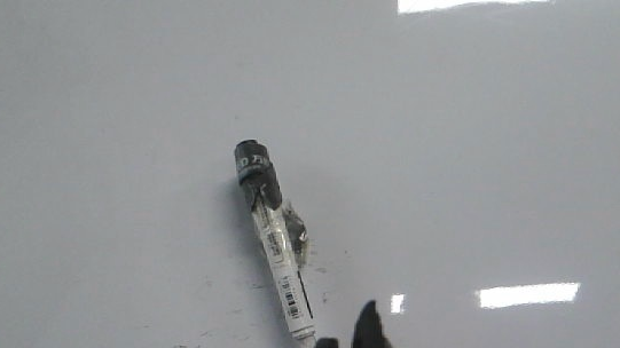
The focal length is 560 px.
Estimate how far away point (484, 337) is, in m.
0.328
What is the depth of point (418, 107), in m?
0.348
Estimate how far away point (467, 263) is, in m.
0.336
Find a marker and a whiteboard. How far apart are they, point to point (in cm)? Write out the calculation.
Marker: pixel (280, 258), depth ≈ 32.1 cm
Whiteboard: pixel (560, 172), depth ≈ 34.4 cm
Offset in the image plane ≈ 17.6 cm
Depth offset = 34.4 - 32.1 = 2.3 cm
Total distance = √(offset in the image plane² + depth offset²) = √(17.6² + 2.3²) = 17.7 cm
